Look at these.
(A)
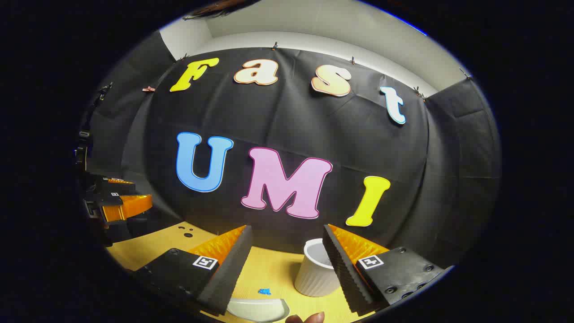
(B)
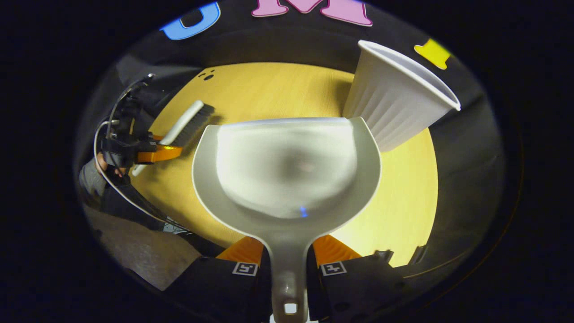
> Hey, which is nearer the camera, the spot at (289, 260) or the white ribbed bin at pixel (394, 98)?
the spot at (289, 260)
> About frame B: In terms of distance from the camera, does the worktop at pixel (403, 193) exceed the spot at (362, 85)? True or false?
true
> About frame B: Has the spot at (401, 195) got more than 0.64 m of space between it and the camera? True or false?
false
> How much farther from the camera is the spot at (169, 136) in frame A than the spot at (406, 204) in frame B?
0.297 m
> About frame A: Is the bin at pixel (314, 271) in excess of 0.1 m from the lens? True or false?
true
